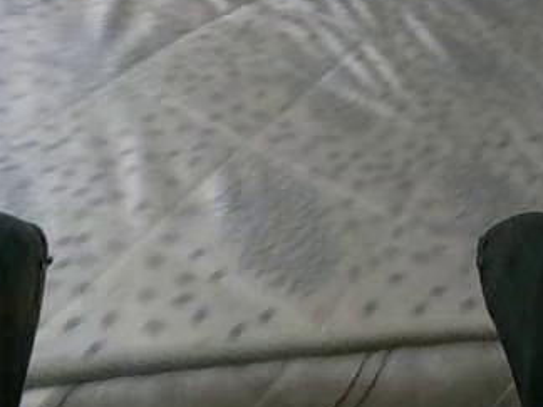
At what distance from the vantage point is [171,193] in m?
0.36

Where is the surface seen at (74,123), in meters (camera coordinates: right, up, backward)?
(-0.112, 0.046, -0.382)

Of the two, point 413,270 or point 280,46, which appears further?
point 280,46

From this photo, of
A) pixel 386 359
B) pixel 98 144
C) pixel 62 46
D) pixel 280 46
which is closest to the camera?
pixel 386 359

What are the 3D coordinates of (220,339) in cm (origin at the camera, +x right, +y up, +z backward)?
(-2.3, -5.9, -29.8)

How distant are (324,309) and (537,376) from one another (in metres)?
0.24

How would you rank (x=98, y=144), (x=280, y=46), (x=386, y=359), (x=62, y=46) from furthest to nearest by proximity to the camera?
(x=280, y=46) → (x=62, y=46) → (x=98, y=144) → (x=386, y=359)

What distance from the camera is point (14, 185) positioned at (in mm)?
335

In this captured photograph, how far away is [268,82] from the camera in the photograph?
46.1cm

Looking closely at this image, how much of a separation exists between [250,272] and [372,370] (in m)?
0.07

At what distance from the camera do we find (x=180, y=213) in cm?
34.8

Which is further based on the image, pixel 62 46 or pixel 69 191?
pixel 62 46

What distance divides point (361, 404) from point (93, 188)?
0.17 m

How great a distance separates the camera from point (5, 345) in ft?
0.27

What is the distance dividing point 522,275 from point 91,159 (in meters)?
0.30

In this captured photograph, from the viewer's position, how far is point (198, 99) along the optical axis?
1.400ft

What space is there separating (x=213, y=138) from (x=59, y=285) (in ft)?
0.46

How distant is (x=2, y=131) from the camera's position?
0.36m

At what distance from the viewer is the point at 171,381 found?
28.2 cm

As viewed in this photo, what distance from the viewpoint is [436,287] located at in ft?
1.16

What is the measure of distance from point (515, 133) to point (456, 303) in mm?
187

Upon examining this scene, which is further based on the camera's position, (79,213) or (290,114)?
(290,114)

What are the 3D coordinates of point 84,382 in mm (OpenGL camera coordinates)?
(-75, -72, -270)
